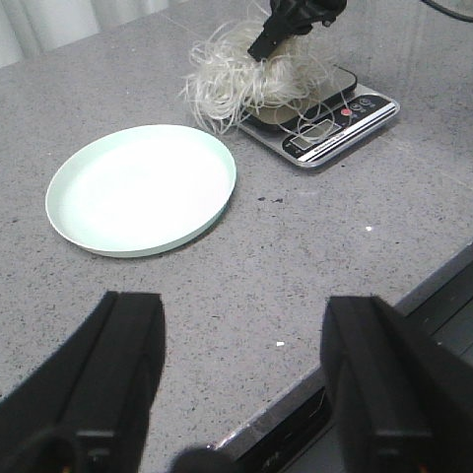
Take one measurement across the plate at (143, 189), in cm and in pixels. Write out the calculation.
True size ≈ 18.0 cm
Edges: (47, 215), (234, 168)
Apparent size = √((234 − 47)² + (215 − 168)²) = 193 px
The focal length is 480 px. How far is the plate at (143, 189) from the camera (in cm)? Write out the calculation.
Depth = focal length × true size ÷ apparent size = 480 × 18.0 ÷ 193 = 44.8 cm
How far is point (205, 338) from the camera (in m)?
0.36
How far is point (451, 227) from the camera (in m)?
0.42
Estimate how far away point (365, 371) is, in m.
0.09
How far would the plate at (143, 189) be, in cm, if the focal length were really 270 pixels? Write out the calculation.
Depth = focal length × true size ÷ apparent size = 270 × 18.0 ÷ 193 = 25.2 cm
